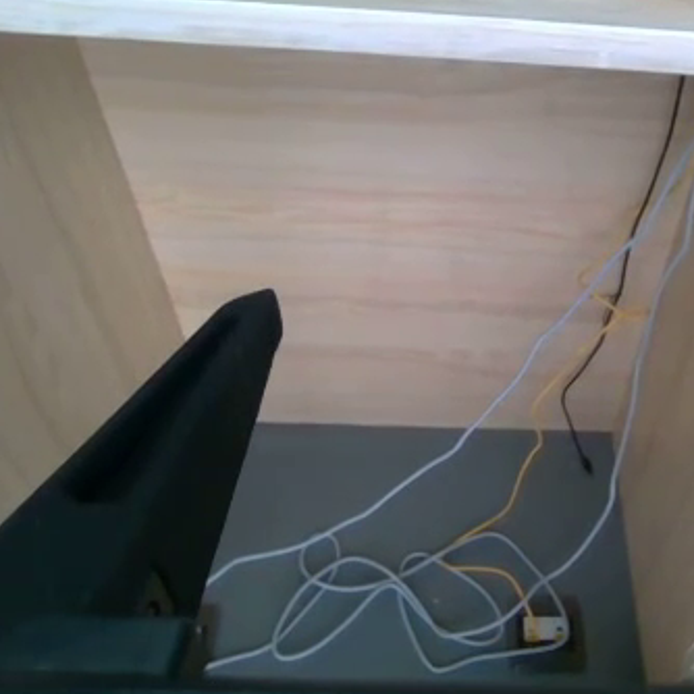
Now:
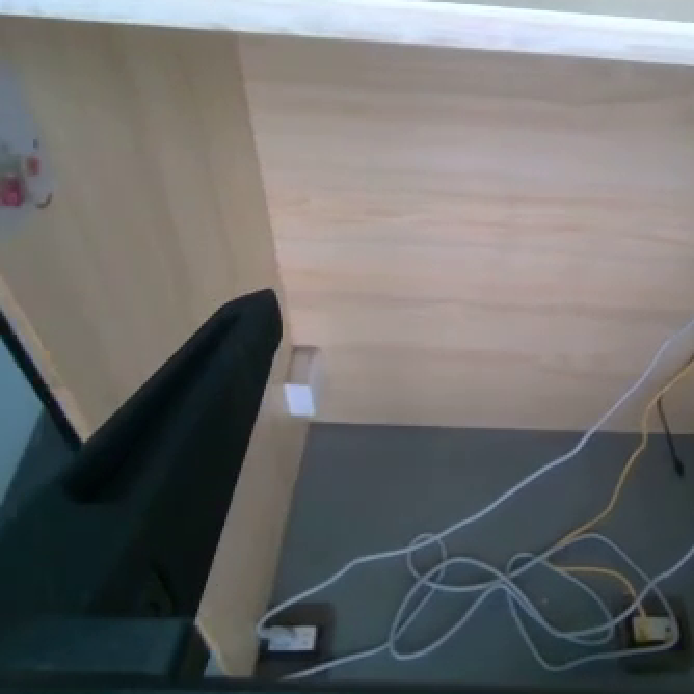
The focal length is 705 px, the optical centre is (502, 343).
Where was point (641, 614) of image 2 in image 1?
[528, 613]
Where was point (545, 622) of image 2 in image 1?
[433, 622]
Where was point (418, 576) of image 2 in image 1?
[308, 576]
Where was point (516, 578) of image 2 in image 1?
[407, 578]
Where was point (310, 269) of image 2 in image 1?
[189, 265]
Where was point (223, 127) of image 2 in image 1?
[54, 122]
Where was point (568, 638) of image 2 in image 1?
[455, 639]
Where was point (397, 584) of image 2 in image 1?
[286, 585]
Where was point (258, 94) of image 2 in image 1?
[105, 89]
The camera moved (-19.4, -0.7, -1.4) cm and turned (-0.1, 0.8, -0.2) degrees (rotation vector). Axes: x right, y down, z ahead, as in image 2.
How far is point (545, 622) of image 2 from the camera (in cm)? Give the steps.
Same point in image 1: (433, 622)
Lens distortion: small
With the camera's turn undone = (433, 622) rotated by (0.1, -0.8, 0.2) degrees = (422, 621)
Shift in x = 422 - 545 = -123 px
Pixels from centre = 422 - 502 = -80 px
Depth = (focal length * move right - pixels from centre * move ahead) / shift = (705 * (-19.4) - (-80) * (-1.4)) / (-123) = (-13677 - 112) / (-123) = -13789 / (-123) = 112.1 cm
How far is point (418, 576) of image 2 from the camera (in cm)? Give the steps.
Same point in image 1: (308, 576)
Lens distortion: small
With the camera's turn undone = (308, 576) rotated by (0.1, -0.8, 0.2) degrees = (297, 575)
Shift in x = 297 - 418 = -121 px
Pixels from centre = 297 - 502 = -205 px
Depth = (focal length * move right - pixels from centre * move ahead) / shift = (705 * (-19.4) - (-205) * (-1.4)) / (-121) = (-13677 - 287) / (-121) = -13964 / (-121) = 115.4 cm
